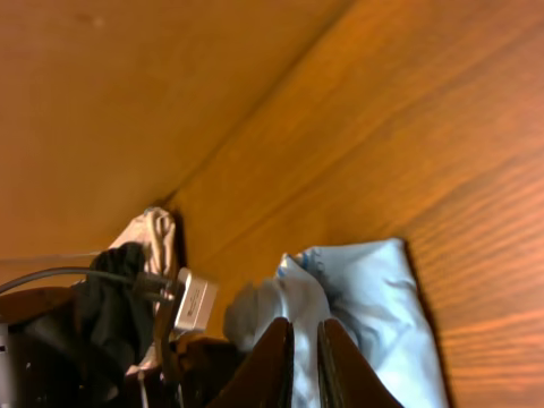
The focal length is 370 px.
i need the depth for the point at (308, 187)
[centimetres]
47.4
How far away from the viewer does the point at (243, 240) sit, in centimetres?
58.5
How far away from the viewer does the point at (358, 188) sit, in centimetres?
41.1
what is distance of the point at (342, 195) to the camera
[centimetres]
42.9
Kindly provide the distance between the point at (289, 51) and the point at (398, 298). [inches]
13.2
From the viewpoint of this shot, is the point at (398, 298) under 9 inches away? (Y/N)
N
